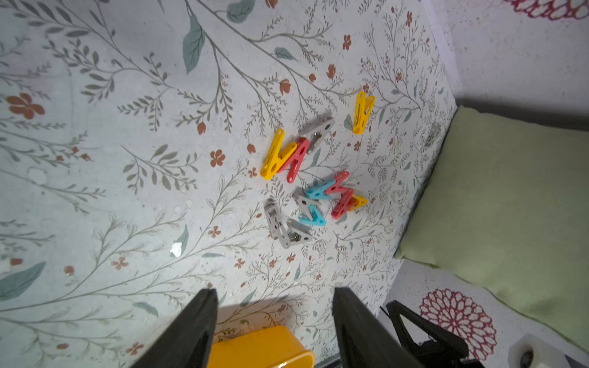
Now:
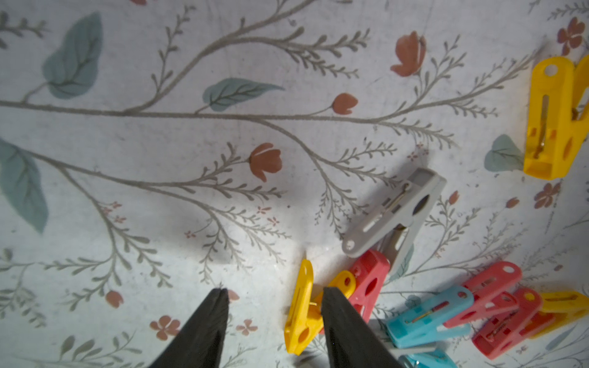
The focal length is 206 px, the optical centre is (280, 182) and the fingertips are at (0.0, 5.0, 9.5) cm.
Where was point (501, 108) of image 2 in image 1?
[349, 104]
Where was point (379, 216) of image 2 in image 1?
[313, 126]
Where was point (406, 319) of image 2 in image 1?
[313, 188]
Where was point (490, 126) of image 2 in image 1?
[346, 109]
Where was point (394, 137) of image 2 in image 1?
[322, 98]
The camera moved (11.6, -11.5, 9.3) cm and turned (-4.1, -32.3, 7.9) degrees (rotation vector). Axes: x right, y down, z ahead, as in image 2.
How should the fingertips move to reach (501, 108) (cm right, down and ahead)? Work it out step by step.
Same point in image 1: (349, 104)
Lens distortion: small
With the camera's turn undone = (349, 104) rotated by (4.1, 32.3, -7.9) degrees = (517, 19)
Disparity in y = 19 - 108 = -89 px
Pixels from centre = 19 - 182 = -163 px
Depth = (focal length · move down - pixels from centre · move ahead) / disparity = (206 · (-11.5) - (-163) · 9.3) / (-89) = (-2369 - (-1515.9)) / (-89) = -853.1 / (-89) = 9.6 cm
Right of the camera ≈ 10.4 cm
Down from the camera ≈ -3.2 cm
From the fingertips = (right, down, depth) - fingertips = (10.4, -3.2, 9.6) - (0.0, 5.0, 9.5) = (10.4, -8.2, 0.1) cm
Would closing now pinch that exact spot? no
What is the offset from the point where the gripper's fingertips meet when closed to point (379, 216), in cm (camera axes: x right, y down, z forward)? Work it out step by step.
Same point in image 1: (313, 126)
Lens distortion: small, but non-square pixels can throw off triangulation
Estimated depth ≈ 10.1 cm
Right of the camera = (x - centre x) · depth / focal length = (379 - 280) · 10.1 / 206 = 4.9 cm
Down from the camera = (y - centre y) · depth / focal length = (216 - 182) · 10.1 / 206 = 1.7 cm
From the fingertips = (right, down, depth) - fingertips = (4.9, 1.7, 10.1) - (0.0, 5.0, 9.5) = (4.9, -3.3, 0.6) cm
Would closing now pinch that exact spot? no
